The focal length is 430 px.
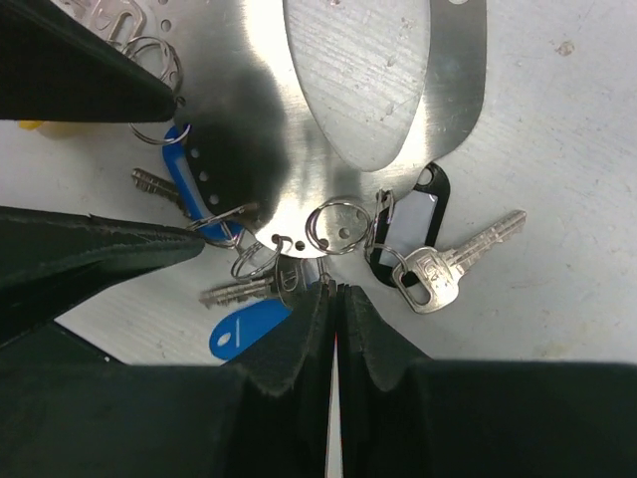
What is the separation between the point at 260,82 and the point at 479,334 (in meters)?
0.126

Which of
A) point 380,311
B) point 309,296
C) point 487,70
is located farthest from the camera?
point 380,311

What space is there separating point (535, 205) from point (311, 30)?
0.338 feet

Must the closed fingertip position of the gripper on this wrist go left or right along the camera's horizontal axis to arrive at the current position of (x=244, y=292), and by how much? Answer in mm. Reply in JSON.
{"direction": "left", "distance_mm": 36}

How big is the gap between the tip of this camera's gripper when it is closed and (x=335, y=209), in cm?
3.3

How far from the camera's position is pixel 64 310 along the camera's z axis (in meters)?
0.123

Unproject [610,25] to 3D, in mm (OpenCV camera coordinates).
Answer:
(97, -71, 136)

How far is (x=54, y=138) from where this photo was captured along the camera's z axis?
0.614 ft

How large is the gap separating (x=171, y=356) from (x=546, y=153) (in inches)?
6.71

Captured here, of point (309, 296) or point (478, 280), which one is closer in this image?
point (309, 296)

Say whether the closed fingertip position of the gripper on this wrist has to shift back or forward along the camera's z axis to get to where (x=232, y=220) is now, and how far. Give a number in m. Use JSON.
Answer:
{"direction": "forward", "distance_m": 0.025}

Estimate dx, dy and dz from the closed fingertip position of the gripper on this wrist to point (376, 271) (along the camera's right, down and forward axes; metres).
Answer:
(0.016, -0.006, 0.015)

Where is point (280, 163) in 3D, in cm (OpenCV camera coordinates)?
(-1.4, -2.9, 16.7)

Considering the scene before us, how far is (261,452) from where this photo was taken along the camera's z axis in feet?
0.124

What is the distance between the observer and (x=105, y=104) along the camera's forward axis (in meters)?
0.136

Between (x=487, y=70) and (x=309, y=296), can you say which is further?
(x=487, y=70)

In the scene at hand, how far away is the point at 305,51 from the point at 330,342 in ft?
0.364

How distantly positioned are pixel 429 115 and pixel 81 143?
14.2cm

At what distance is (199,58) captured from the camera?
168mm

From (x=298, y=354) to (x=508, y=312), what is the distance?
105mm

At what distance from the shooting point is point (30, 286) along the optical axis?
0.362 feet

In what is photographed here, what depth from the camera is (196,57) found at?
0.168 meters

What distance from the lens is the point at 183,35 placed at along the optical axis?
168 millimetres

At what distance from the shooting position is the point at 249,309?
0.572ft

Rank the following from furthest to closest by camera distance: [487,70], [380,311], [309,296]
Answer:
1. [380,311]
2. [487,70]
3. [309,296]

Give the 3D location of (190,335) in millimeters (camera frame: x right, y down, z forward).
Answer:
(-54, 41, 187)

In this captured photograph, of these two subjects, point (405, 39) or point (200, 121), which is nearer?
point (405, 39)
